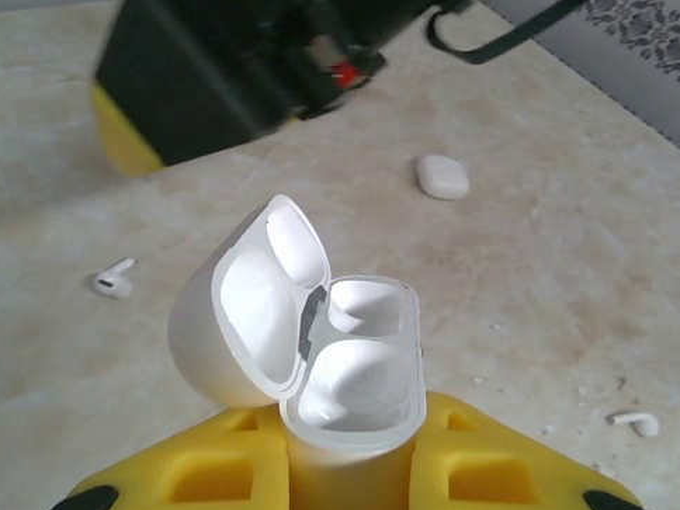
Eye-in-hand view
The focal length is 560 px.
Farther one, the white charging case @ [350, 363] or the earbud @ [113, 281]? Answer in a sentence.
Answer:
Of the white charging case @ [350, 363] and the earbud @ [113, 281], the one with the larger depth is the earbud.
How far does the camera sit from the surface at [319, 92] in millimeters? Answer in a sentence.
Answer:
The camera depth at the surface at [319, 92] is 170 millimetres.
Need depth of the surface at [561, 447] from the camera. [millimeters] Answer in a sentence.
Answer:
As far as I can tell, the surface at [561, 447] is 366 millimetres from the camera.
Which is closer to the camera if you compare the surface at [14, 484] and the surface at [162, 104]? Answer in a sentence.
Answer:
For the surface at [14, 484] versus the surface at [162, 104], closer to the camera is the surface at [162, 104].
What's the camera's distance to the surface at [402, 330] in millimeters? Answer in a sentence.
Answer:
From where the picture was taken, the surface at [402, 330] is about 92 millimetres away.
Say whether the surface at [351, 260] sits closer to the lens than the surface at [554, 225] does. Write 1 for yes and 0 for no.
Answer:
1
